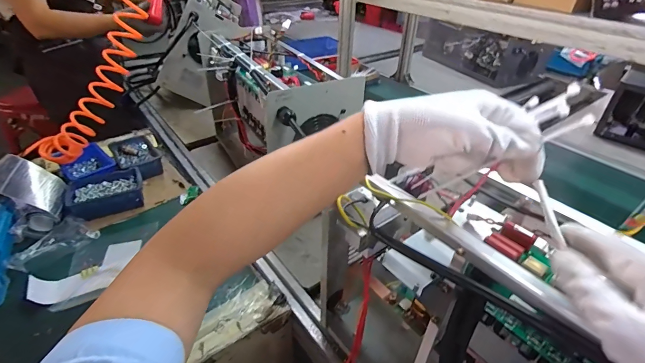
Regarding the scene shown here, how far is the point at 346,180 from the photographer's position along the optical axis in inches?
11.80

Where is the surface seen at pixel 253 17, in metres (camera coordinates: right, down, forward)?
(-0.380, -0.901, 1.884)

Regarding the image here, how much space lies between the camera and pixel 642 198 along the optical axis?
0.856m

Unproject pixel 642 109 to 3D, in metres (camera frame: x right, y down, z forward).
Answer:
(1.001, -0.224, 1.071)

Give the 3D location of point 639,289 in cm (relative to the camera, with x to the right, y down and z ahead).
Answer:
(19.3, 6.6, 20.9)

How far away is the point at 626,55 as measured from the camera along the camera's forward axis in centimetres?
65.0

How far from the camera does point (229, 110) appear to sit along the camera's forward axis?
0.975 meters

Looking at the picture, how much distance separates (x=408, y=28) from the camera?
1402 millimetres

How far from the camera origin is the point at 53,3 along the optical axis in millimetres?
1100

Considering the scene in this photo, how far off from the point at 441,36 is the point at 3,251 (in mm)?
1881

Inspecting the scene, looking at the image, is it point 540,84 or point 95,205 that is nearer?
point 95,205

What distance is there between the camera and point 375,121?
276 mm

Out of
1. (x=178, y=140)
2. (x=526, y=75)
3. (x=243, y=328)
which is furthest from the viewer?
(x=526, y=75)

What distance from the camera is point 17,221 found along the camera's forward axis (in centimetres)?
70.4

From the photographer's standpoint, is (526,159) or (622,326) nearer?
(622,326)

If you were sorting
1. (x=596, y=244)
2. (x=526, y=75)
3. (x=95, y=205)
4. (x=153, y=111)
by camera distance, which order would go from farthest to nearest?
(x=526, y=75) → (x=153, y=111) → (x=95, y=205) → (x=596, y=244)

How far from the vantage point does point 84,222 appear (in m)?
0.747

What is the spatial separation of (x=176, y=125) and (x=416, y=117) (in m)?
1.084

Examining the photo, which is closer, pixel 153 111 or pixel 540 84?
pixel 153 111

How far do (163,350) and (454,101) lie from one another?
280mm

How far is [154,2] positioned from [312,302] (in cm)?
94.3

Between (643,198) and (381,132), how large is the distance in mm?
949

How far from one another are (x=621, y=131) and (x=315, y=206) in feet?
4.273
